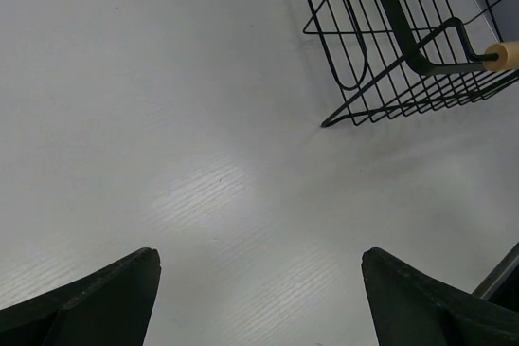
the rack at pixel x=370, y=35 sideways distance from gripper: 13.0 centimeters to the right
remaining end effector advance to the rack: 39.2 centimeters
